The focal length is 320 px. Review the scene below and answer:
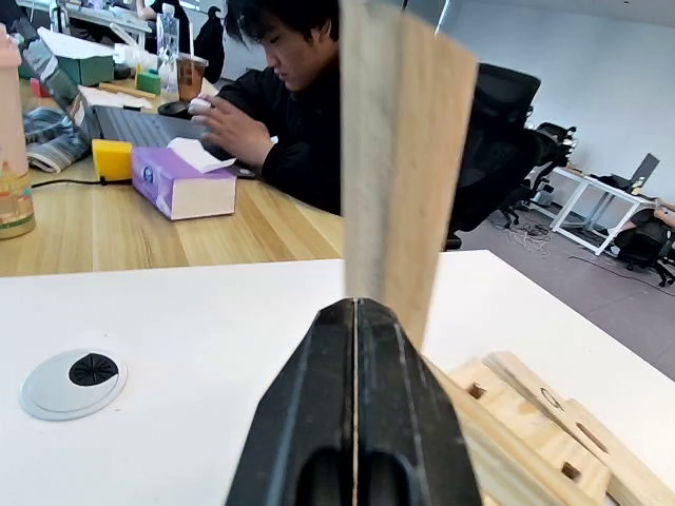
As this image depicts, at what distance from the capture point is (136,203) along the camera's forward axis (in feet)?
1.374

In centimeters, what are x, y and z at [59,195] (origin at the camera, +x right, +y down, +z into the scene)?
(-34.5, -9.8, 38.3)

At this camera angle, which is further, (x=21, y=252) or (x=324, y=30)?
(x=324, y=30)

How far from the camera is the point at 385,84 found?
0.096 m

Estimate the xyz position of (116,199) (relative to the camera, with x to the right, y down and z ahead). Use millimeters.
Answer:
(-297, -100, 413)

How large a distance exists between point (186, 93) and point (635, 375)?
1.112m

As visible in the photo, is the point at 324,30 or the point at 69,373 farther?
the point at 324,30

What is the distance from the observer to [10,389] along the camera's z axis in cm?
19.6

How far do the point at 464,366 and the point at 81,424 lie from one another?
1.006ft

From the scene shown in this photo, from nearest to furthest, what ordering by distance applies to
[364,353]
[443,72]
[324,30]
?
[364,353] → [443,72] → [324,30]

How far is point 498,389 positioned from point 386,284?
0.250 metres

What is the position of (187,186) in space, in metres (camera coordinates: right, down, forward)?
(-0.203, -0.116, 0.407)

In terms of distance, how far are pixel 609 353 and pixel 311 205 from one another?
1.728 ft

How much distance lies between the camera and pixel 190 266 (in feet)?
1.155

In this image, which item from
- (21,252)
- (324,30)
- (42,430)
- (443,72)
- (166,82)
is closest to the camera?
(443,72)

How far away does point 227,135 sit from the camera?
574mm

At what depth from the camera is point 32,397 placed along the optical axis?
0.646 ft

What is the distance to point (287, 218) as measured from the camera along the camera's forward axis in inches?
20.12

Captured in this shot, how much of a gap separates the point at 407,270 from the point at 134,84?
102.6 cm

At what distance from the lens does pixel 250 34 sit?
55.5 centimetres

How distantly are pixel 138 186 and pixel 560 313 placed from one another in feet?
2.187

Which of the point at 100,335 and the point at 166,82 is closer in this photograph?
the point at 100,335

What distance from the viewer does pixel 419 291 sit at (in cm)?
13.1
